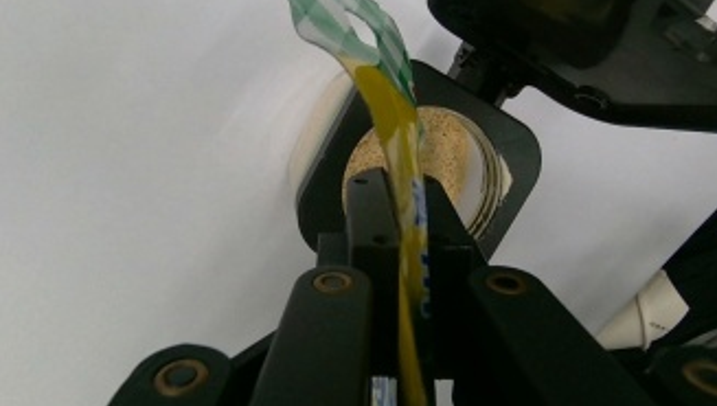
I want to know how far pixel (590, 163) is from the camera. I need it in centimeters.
About 27 centimeters from the camera.
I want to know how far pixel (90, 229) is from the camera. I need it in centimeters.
About 23 centimeters from the camera.
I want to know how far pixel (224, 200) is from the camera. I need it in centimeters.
About 24 centimeters from the camera.
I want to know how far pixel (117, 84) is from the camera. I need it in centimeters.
About 21 centimeters from the camera.
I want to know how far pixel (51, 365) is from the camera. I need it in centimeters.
About 24 centimeters from the camera.
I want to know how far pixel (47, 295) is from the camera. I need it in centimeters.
About 23 centimeters from the camera.
